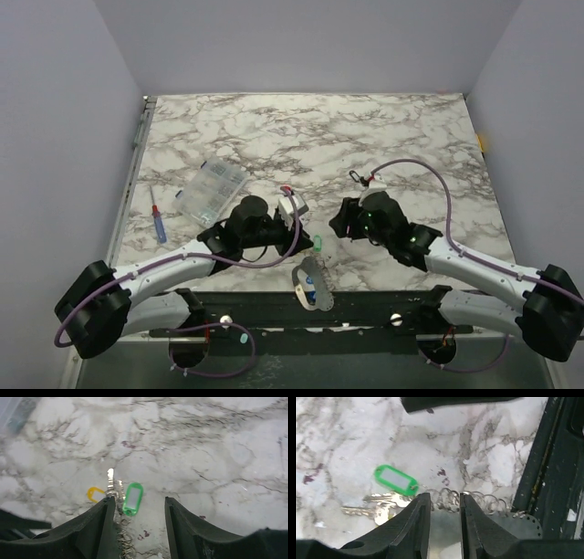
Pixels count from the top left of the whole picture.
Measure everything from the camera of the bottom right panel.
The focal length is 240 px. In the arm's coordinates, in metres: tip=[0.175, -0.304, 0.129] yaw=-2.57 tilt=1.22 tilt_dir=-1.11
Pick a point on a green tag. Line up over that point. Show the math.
Green tag: pixel (397, 480)
Spot straight below the gripper: (418, 521)
Gap right in the picture ≈ -0.025 m
Gap up in the picture ≈ 0.042 m
Picture right, in the arm's axes = (cos(yaw), sin(yaw)) = (cos(-2.57), sin(-2.57)) = (-0.841, -0.541)
Picture up, in the arm's axes = (-sin(yaw), cos(yaw)) = (0.541, -0.841)
Move = gap right * picture right + gap up * picture up = -0.025 * (-0.841, -0.541) + 0.042 * (0.541, -0.841) = (0.044, -0.022) m
Target = tip + move = (0.175, -0.304) + (0.044, -0.022) = (0.219, -0.326) m
Distance to move = sqrt(0.044^2 + (-0.022)^2) = 0.049 m
Already lined up (within 0.02 m)? 0.049 >= 0.02, so no
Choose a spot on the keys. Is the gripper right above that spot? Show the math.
Keys: pixel (382, 514)
Spot straight below the gripper: (418, 521)
Gap right in the picture ≈ -0.037 m
Gap up in the picture ≈ 0.006 m
Picture right, in the arm's axes = (cos(yaw), sin(yaw)) = (cos(-2.57), sin(-2.57)) = (-0.841, -0.541)
Picture up, in the arm's axes = (-sin(yaw), cos(yaw)) = (0.541, -0.841)
Move = gap right * picture right + gap up * picture up = -0.037 * (-0.841, -0.541) + 0.006 * (0.541, -0.841) = (0.034, 0.015) m
Target = tip + move = (0.175, -0.304) + (0.034, 0.015) = (0.209, -0.289) m
Distance to move = sqrt(0.034^2 + 0.015^2) = 0.037 m
Lined up (within 0.02 m)? 0.037 >= 0.02, so no
